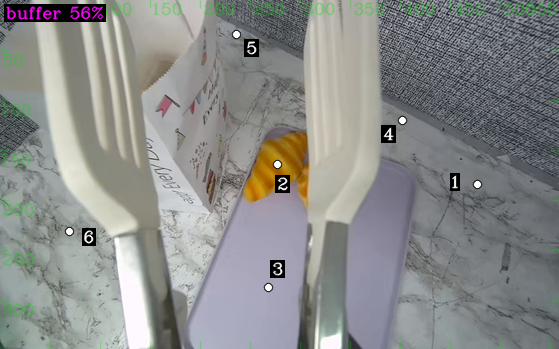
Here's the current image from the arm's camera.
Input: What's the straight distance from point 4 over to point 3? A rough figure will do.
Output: 15 inches.
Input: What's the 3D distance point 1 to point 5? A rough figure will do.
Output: 21 inches.
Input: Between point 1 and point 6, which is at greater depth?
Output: Point 1.
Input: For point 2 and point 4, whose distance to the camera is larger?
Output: Point 4.
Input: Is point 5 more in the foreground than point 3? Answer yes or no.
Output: No.
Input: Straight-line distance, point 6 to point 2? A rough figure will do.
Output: 15 inches.
